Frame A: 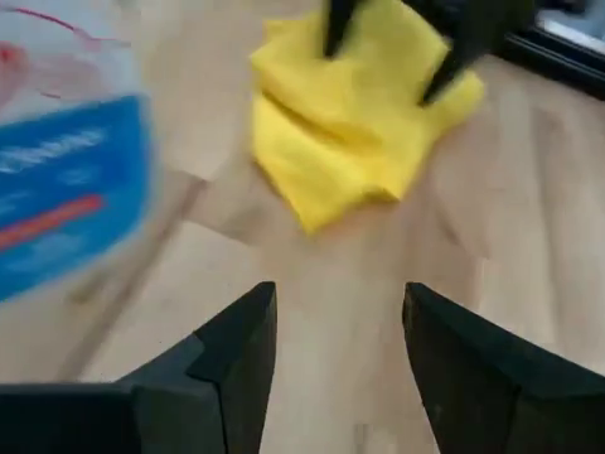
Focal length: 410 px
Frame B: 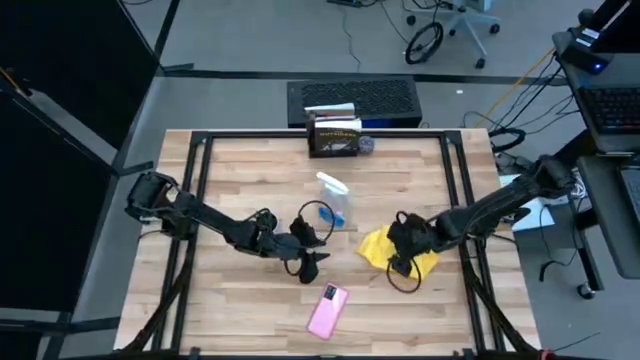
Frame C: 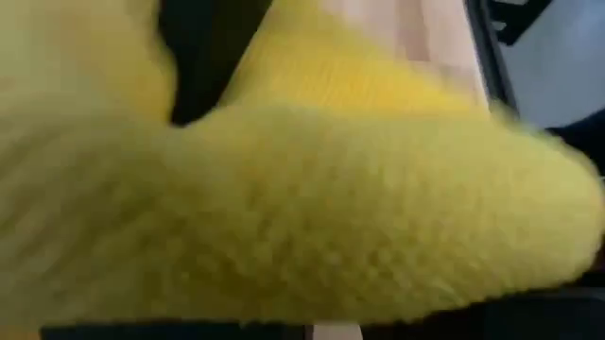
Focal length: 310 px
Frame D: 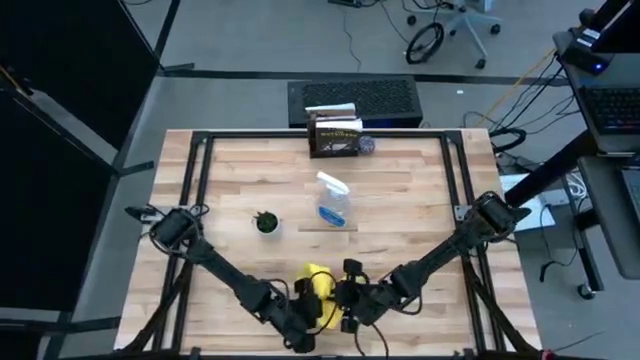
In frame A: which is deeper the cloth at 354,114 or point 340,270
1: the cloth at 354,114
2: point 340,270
1
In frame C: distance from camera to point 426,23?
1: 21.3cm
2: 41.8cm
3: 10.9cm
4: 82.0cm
1
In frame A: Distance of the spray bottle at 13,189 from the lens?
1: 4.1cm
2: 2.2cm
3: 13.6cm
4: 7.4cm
3
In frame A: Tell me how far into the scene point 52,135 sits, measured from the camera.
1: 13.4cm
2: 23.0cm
1
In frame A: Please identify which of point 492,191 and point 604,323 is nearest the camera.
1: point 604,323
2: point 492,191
1
